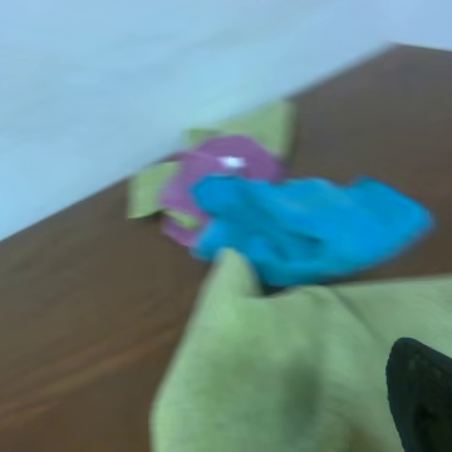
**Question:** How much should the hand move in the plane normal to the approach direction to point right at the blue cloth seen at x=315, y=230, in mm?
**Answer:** right: 110 millimetres / down: 77 millimetres

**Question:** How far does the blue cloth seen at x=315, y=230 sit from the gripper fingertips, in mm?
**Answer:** about 277 millimetres

